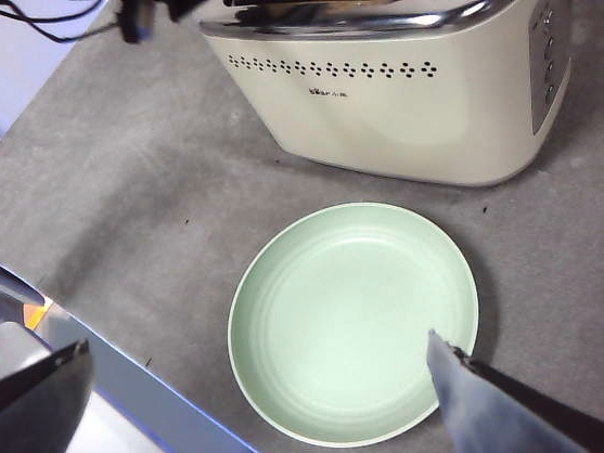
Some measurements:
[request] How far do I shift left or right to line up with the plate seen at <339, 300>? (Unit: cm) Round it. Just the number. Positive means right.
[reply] +6
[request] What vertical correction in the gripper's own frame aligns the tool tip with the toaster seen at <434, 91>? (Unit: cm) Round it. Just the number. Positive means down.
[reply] -6
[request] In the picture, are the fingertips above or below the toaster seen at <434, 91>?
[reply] below
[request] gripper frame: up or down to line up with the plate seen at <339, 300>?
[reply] down
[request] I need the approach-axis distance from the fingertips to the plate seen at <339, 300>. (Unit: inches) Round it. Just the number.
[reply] 10
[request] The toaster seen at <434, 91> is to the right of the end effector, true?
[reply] yes
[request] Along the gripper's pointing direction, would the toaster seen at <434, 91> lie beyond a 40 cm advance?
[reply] no
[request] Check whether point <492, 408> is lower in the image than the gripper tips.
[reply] yes
